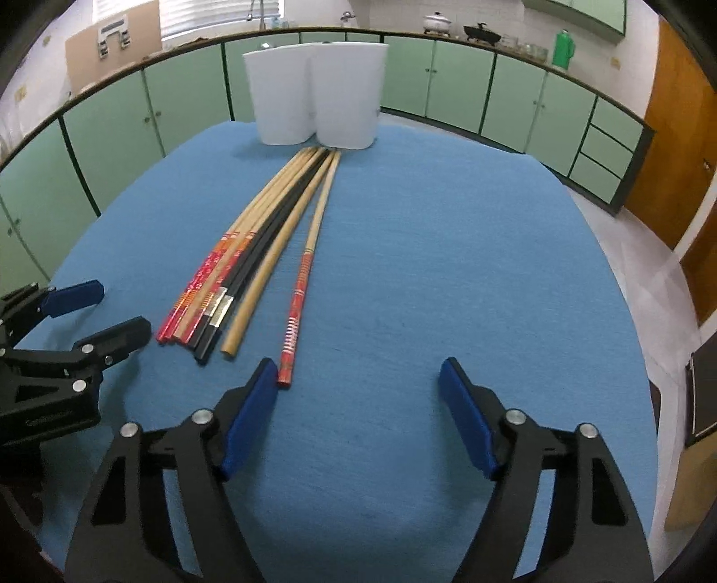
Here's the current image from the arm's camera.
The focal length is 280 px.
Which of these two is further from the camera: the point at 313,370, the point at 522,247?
The point at 522,247.

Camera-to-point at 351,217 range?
Roughly 194 mm.

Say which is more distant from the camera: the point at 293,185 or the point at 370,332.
The point at 293,185.

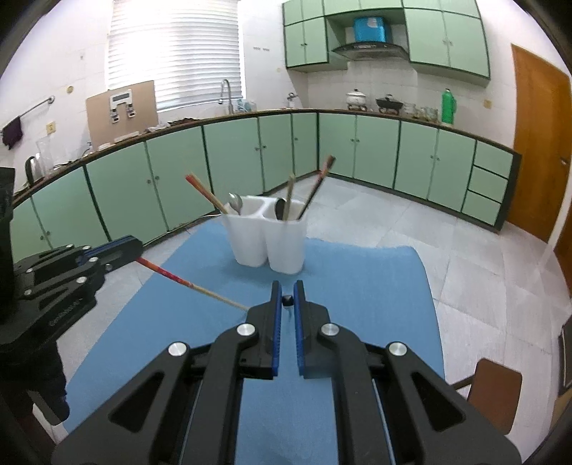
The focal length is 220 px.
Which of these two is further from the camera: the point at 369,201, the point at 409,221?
The point at 369,201.

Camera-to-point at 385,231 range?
Roughly 1447 mm.

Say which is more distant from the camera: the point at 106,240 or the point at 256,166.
The point at 256,166.

